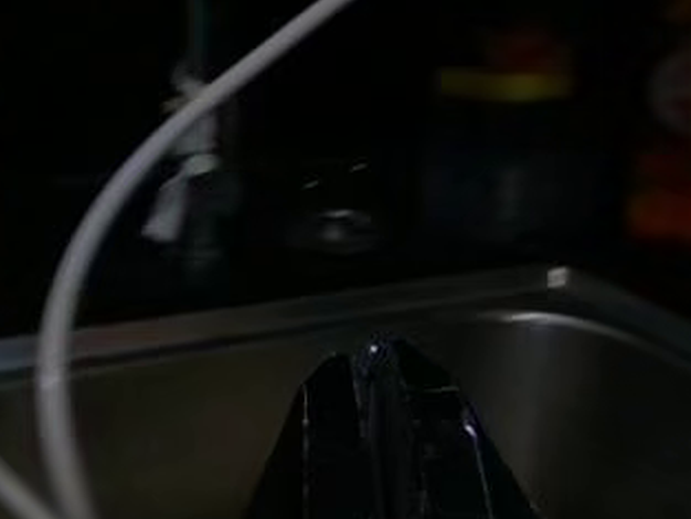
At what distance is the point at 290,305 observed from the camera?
0.584 m

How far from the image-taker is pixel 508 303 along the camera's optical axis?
633 mm

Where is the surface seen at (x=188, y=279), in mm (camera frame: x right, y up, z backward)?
(-104, -13, -586)

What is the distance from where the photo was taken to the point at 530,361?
24.25 inches

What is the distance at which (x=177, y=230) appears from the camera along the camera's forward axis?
1.855ft

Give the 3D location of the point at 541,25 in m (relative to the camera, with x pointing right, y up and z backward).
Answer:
(0.138, 0.165, -0.635)

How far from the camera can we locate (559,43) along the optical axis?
63.8 centimetres

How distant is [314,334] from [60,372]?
8.82 inches

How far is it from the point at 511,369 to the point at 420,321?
7.4 centimetres

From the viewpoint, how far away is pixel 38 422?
504mm

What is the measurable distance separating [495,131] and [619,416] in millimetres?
217

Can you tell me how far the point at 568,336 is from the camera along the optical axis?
2.001 ft

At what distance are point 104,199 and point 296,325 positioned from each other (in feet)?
0.637

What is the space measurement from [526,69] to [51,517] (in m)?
0.429

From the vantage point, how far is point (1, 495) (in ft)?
1.550

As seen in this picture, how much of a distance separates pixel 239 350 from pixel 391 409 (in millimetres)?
475

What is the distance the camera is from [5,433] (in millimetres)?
497

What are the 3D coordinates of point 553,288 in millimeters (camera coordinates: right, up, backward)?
(151, -21, -661)
